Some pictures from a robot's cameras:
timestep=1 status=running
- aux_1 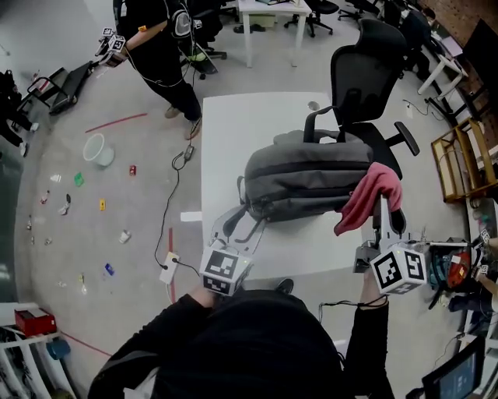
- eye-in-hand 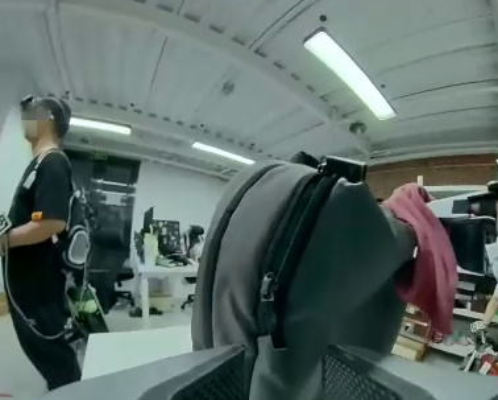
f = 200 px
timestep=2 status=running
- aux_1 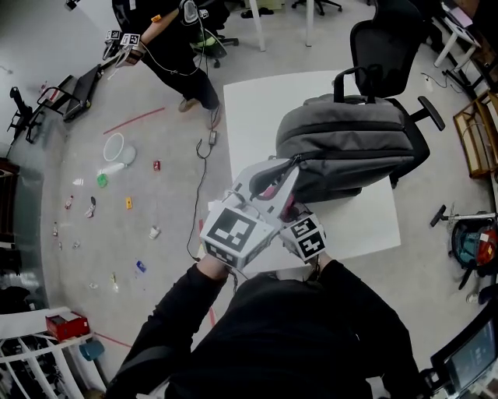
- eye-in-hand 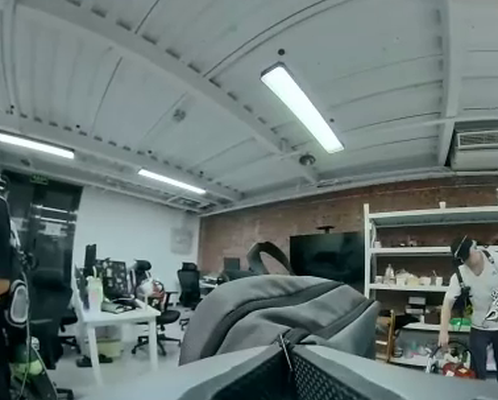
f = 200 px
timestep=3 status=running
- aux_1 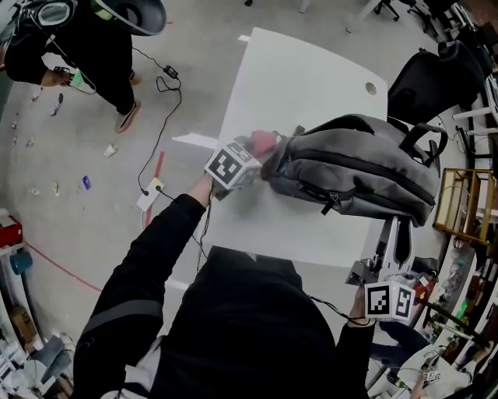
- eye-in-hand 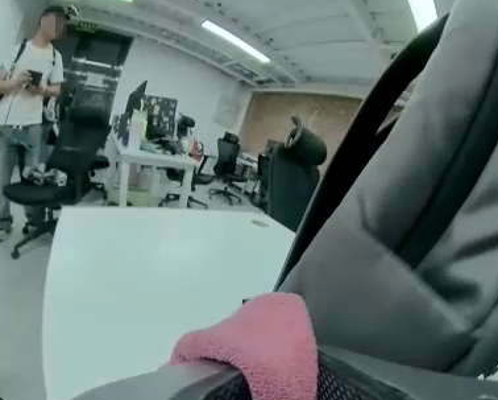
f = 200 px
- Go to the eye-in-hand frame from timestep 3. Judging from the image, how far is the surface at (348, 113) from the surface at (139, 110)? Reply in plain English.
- That's roughly 3.28 m.
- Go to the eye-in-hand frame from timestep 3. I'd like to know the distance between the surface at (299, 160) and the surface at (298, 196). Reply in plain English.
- About 0.18 m, straight-line.
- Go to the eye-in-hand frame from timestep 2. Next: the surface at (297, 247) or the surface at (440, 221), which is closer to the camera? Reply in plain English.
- It's the surface at (440, 221).
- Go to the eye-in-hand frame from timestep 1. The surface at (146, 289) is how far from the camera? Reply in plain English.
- The depth is 1.53 m.
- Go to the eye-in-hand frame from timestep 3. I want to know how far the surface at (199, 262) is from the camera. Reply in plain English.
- I'd estimate 0.36 m.
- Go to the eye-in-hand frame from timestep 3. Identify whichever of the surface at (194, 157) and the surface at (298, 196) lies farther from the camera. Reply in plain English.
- That's the surface at (194, 157).
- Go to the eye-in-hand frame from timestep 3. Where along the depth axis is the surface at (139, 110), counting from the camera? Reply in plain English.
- It's 1.44 m away.
